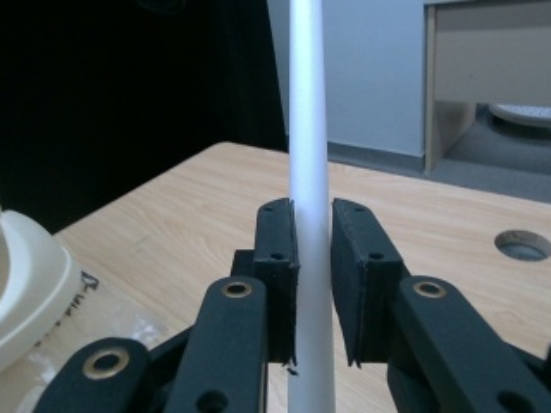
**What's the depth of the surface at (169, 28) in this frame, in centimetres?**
144.3

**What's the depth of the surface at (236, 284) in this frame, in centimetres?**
7.1

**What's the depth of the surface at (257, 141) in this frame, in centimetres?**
172.7

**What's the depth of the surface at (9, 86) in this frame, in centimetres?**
109.6

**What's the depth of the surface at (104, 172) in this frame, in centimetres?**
140.2

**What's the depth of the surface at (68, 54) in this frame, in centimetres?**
119.1

